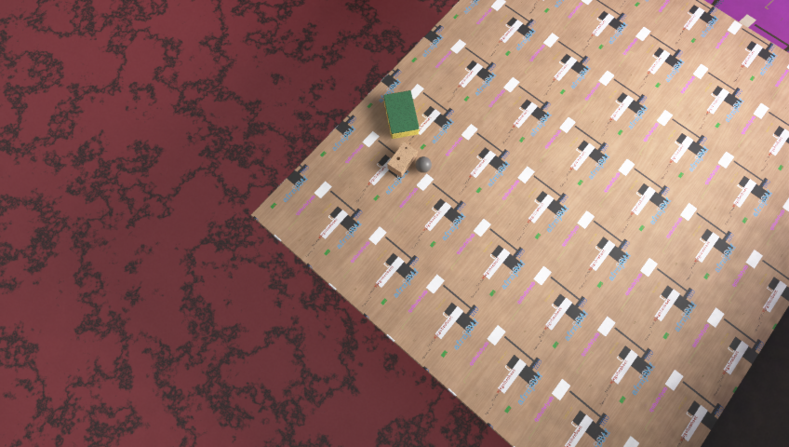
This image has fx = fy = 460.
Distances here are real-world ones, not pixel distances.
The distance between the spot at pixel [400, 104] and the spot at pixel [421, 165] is 0.17 m.
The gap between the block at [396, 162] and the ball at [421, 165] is 0.01 m.
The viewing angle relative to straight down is 15 deg.
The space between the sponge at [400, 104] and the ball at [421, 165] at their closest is 0.07 m.
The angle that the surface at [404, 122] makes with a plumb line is 90 deg.
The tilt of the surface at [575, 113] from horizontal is 0 deg.
